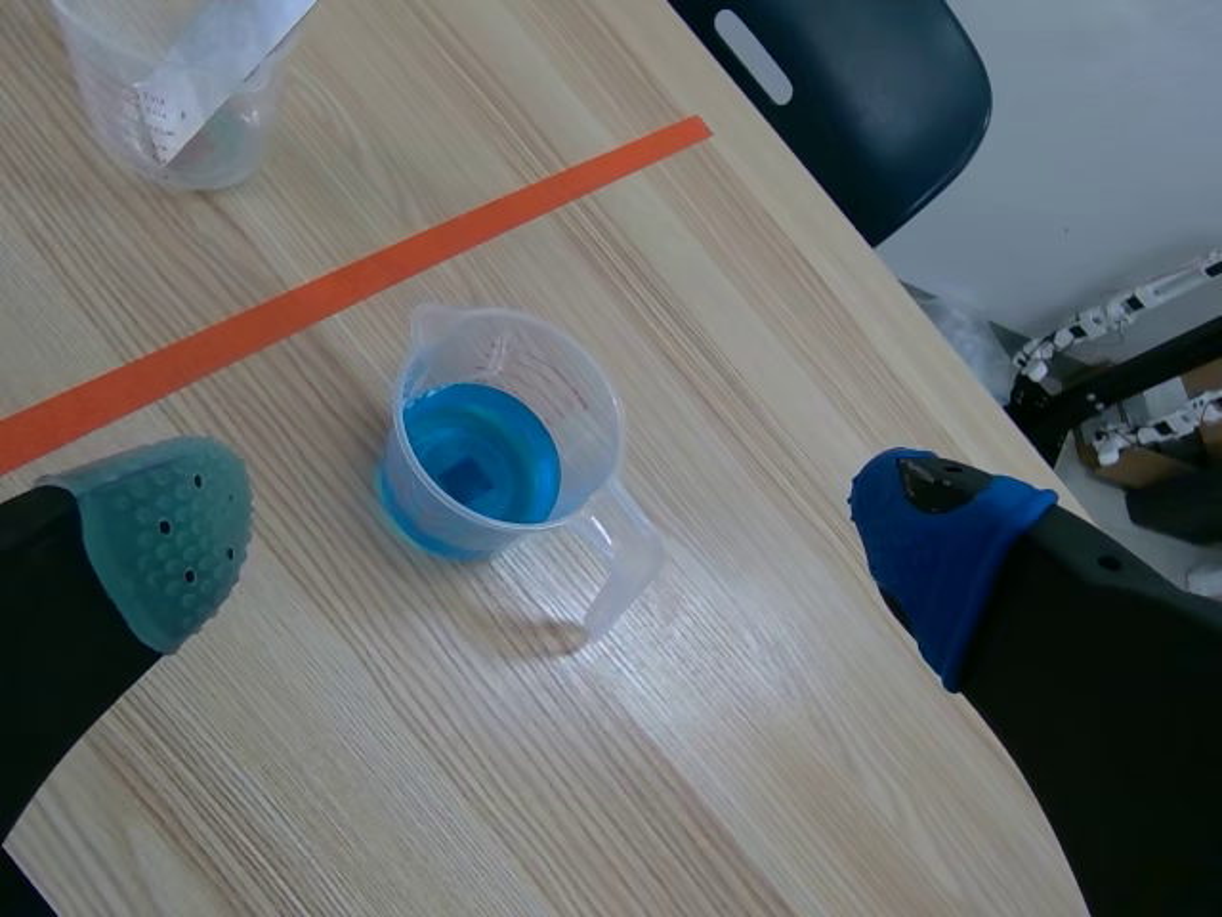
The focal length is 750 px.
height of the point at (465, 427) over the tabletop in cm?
Its height is 1.8 centimetres.
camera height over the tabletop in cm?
It's 33.8 centimetres up.
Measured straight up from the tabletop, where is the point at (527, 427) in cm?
It's 3.1 centimetres up.
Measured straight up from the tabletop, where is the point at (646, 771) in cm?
Its height is 0.0 centimetres.
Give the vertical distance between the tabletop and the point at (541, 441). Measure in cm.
Its height is 3.2 centimetres.
